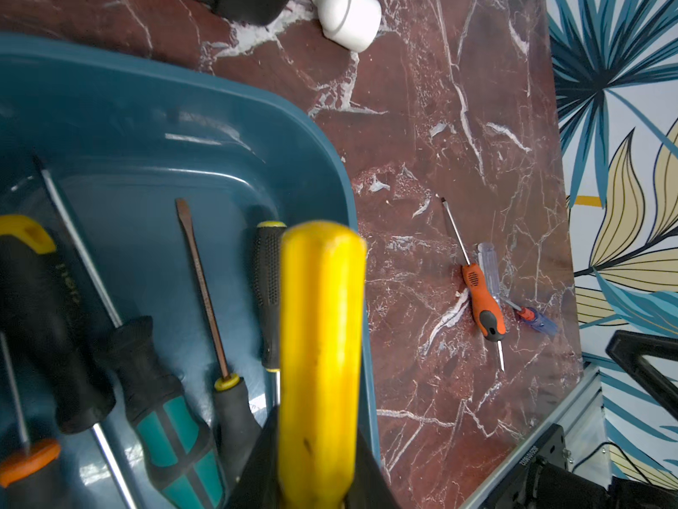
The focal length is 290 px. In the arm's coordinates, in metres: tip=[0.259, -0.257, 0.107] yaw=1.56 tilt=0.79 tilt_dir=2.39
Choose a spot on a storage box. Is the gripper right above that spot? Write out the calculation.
Storage box: pixel (122, 110)
Where the gripper would land: (230, 359)
Gap right in the picture: about -0.055 m
Gap up in the picture: about 0.105 m
Picture right, in the arm's axes = (cos(yaw), sin(yaw)) = (cos(1.56), sin(1.56)) = (0.011, 1.000)
Picture up, in the arm's axes = (-sin(yaw), cos(yaw)) = (-1.000, 0.011)
Move = gap right * picture right + gap up * picture up = -0.055 * (0.011, 1.000) + 0.105 * (-1.000, 0.011) = (-0.106, -0.054) m
New position = tip + move = (0.259, -0.257) + (-0.106, -0.054) = (0.153, -0.311) m
Length of the move = sqrt((-0.106)^2 + (-0.054)^2) = 0.119 m
Lined up (within 0.02 m)? 0.119 >= 0.02, so no
